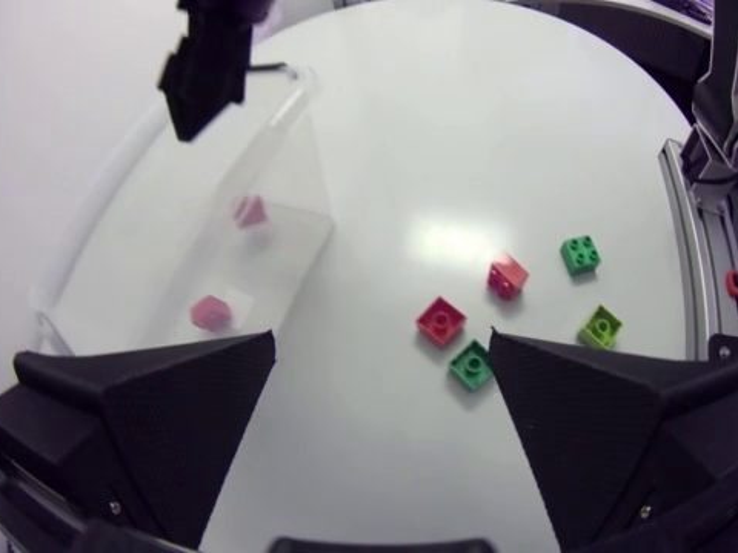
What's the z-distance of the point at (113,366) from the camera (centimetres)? Estimated at 5.0 cm.
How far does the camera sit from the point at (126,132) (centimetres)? 51.4 cm or so.
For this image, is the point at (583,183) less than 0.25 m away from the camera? no
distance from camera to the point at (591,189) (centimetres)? Maybe 34.3 cm.
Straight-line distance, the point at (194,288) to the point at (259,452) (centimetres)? Roughly 18.4 cm in a straight line.
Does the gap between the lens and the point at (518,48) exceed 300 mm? yes
